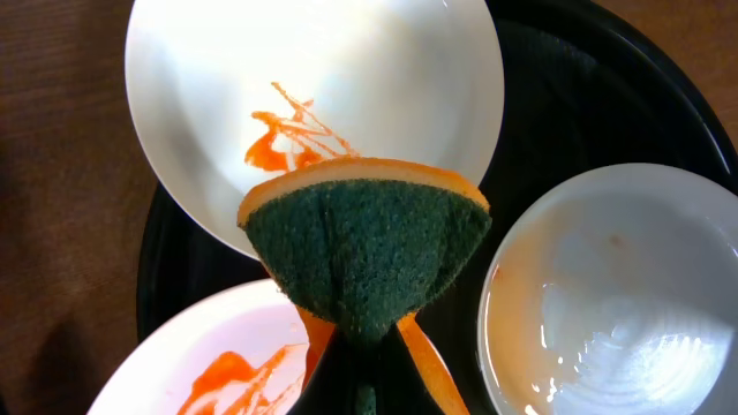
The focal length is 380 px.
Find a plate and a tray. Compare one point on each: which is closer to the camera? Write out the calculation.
Plate: pixel (278, 84), depth: about 19.2 cm
Tray: pixel (605, 107), depth: about 24.4 cm
Compare the depths: 19.2 < 24.4
Closer to the camera: plate
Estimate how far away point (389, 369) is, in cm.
6.8
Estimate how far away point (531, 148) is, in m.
0.237
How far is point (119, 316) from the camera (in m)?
0.204
